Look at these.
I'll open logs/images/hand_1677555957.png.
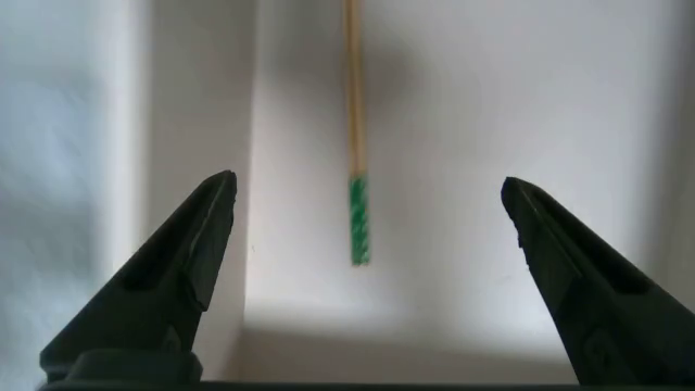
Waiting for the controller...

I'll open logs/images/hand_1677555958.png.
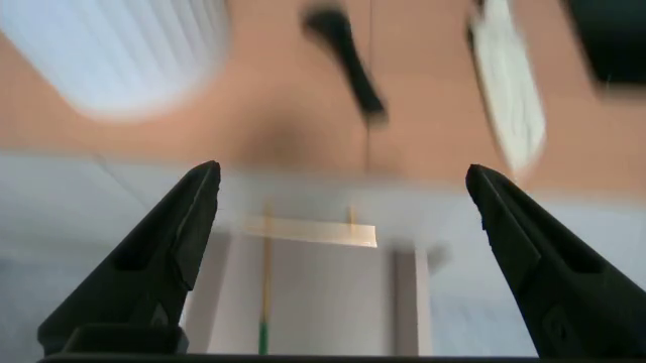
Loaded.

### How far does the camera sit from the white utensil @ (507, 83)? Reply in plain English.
Roughly 29.6 centimeters from the viewpoint.

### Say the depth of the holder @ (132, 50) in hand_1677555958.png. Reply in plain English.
Depth: 21.8 centimeters.

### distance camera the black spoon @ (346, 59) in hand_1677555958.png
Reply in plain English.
The black spoon @ (346, 59) in hand_1677555958.png sits about 29.3 centimeters away.

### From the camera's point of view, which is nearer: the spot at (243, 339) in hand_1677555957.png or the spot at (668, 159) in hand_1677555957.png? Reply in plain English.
The spot at (668, 159) in hand_1677555957.png is closest.

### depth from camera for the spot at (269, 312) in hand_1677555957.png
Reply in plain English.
30.7 centimeters.

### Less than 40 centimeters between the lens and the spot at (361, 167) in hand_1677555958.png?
Yes

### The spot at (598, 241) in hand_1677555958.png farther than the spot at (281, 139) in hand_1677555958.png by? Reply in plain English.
My estimate is 5.1 centimeters.

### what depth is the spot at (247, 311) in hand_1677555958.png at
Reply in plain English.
Depth: 61.5 centimeters.

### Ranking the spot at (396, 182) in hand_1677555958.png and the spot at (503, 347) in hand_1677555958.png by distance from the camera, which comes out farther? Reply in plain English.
The spot at (503, 347) in hand_1677555958.png lies farther out.

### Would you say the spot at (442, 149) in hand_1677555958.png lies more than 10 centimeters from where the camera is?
Yes

